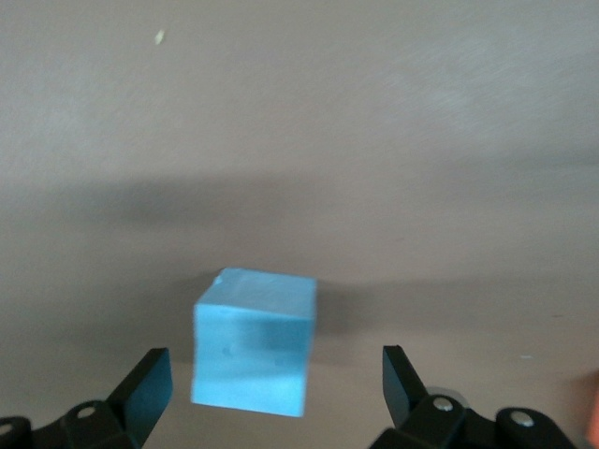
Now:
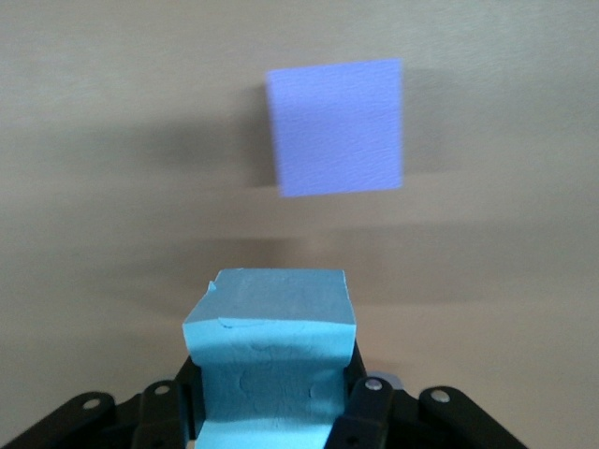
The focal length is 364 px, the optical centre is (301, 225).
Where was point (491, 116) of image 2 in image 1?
out of view
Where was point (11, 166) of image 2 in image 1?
[366, 133]
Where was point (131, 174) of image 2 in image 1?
[504, 144]
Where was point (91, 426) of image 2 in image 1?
on the gripper
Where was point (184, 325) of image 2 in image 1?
moved
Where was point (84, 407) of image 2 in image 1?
on the gripper
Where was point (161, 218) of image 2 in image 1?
[524, 195]
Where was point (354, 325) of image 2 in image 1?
moved
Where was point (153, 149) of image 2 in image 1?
[537, 116]
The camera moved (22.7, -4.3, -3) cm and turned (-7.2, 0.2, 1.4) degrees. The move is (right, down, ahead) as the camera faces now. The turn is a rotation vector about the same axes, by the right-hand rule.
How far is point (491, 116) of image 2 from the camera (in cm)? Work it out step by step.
Same point in image 1: out of view, so can't triangulate
Depth ≈ 21.1 cm
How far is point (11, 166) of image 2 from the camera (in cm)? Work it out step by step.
Same point in image 1: (366, 133)
Lens distortion: small
With the camera's turn undone = (366, 133) rotated by (7.2, -0.2, -1.4) degrees = (364, 81)
Shift in x = 364 − 11 = 353 px
Pixels from centre = 364 − 301 = 63 px
Depth = (focal length × move right − pixels from centre × move ahead) ÷ shift = (364 × 22.7 − 63 × (-3)) ÷ 353 = (8262.8 − (-189)) ÷ 353 = 8451.8 ÷ 353 = 23.9 cm
